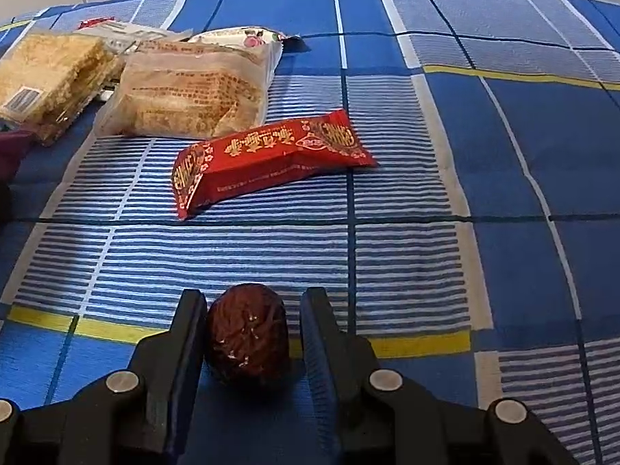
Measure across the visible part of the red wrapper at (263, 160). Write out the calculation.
Physical size ≈ 8.1 cm
Edges: (172, 186), (356, 134)
Apparent size = √((356 − 172)² + (186 − 134)²) = 191 px
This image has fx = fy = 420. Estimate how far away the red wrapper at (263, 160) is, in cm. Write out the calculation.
Distance = focal length × physical size ÷ apparent size = 420 × 8.1 ÷ 191 = 17.8 cm
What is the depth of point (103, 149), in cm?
20.3
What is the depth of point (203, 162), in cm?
16.5
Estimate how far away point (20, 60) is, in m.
0.250
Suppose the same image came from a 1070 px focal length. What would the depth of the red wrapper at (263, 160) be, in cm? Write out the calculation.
Distance = focal length × physical size ÷ apparent size = 1070 × 8.1 ÷ 191 = 45.4 cm
